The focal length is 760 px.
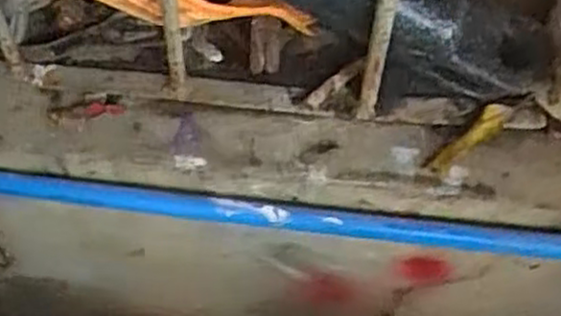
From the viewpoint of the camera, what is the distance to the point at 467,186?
0.648 metres

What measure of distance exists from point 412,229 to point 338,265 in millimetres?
151

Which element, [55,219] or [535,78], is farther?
[55,219]

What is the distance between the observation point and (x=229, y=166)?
2.111 ft

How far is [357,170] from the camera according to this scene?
64.6cm

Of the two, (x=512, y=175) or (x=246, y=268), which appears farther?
(x=246, y=268)

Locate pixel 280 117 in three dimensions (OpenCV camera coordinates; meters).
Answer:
(-0.001, -0.035, 0.657)

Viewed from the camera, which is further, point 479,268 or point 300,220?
point 479,268

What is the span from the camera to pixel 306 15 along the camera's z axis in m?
0.644

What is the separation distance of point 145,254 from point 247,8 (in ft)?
1.033

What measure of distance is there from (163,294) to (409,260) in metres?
0.313

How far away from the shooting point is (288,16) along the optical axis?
0.647 metres

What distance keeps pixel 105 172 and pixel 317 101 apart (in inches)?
7.62

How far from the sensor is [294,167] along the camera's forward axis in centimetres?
64.2

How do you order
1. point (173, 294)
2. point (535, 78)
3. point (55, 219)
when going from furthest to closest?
point (173, 294), point (55, 219), point (535, 78)

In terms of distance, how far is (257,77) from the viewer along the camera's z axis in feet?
2.175

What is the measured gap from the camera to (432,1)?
23.66 inches

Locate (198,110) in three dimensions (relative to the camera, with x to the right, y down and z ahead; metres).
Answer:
(-0.072, -0.041, 0.662)

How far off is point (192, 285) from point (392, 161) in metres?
0.334

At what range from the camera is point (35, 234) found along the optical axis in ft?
2.609

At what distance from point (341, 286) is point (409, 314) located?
3.99 inches

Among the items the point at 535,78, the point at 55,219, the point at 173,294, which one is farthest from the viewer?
the point at 173,294

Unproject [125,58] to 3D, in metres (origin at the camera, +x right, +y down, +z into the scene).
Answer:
(-0.140, -0.090, 0.673)
